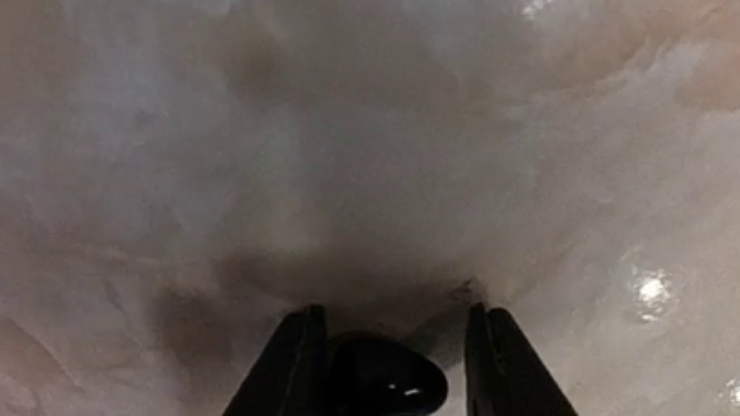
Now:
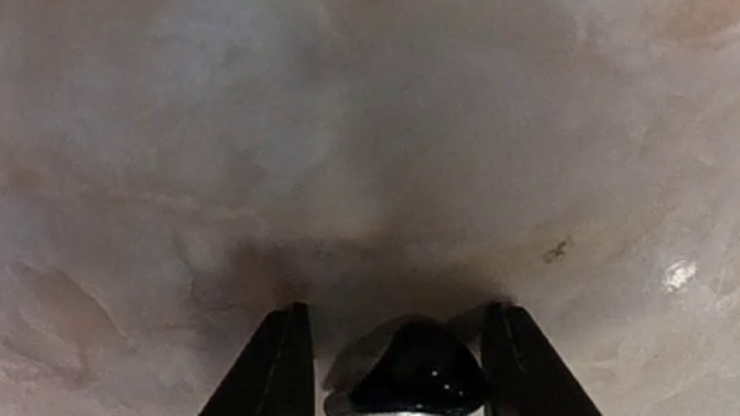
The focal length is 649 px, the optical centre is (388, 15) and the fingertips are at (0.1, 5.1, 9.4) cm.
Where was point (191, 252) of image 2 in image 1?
[122, 297]
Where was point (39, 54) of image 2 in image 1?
out of view
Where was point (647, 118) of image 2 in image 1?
[537, 163]
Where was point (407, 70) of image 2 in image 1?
[300, 129]
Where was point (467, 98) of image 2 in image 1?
[359, 152]
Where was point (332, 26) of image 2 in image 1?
[229, 91]
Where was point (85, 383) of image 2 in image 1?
out of view
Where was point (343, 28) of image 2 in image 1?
[239, 92]
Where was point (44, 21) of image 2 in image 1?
out of view
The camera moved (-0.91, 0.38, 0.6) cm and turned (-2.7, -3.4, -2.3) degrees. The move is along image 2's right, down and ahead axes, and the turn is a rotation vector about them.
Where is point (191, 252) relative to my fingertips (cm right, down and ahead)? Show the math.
In image 1: (122, 297)
Lens distortion: too large to triangulate
Depth: about 8.8 cm
Right of the camera: about -2.9 cm
Down from the camera: about 3.5 cm
From the fingertips = (right, down, depth) - fingertips = (-2.9, 3.5, 8.8) - (0.1, 5.1, 9.4) = (-3.0, -1.6, -0.6) cm
Would the fingertips close on that exact spot? maybe
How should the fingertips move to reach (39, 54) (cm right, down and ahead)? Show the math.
In image 1: out of view, so can't triangulate
Depth: about 7.6 cm
Right of the camera: about -4.6 cm
Down from the camera: about 0.5 cm
From the fingertips = (right, down, depth) - fingertips = (-4.6, 0.5, 7.6) - (0.1, 5.1, 9.4) = (-4.7, -4.6, -1.8) cm
Would the fingertips close on that exact spot? no
